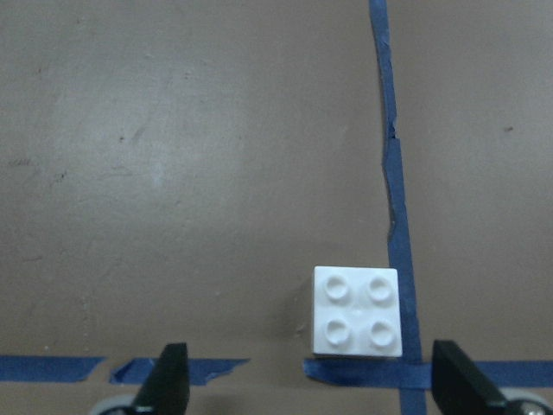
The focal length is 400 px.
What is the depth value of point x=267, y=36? Roughly 8.8 in from the viewpoint.
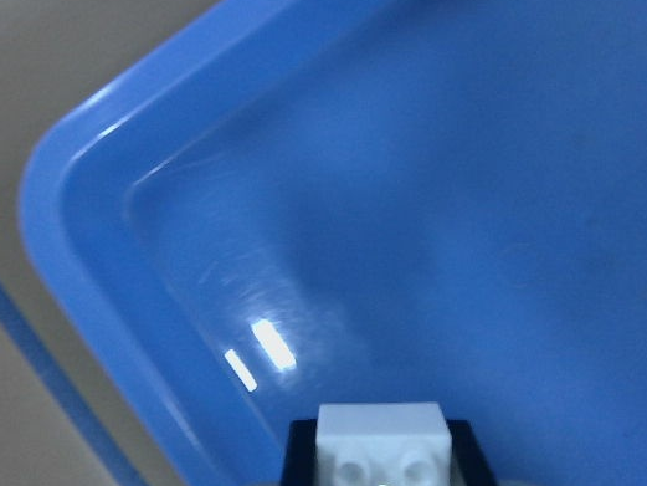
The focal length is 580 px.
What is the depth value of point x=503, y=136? Roughly 8.5 in from the viewpoint.
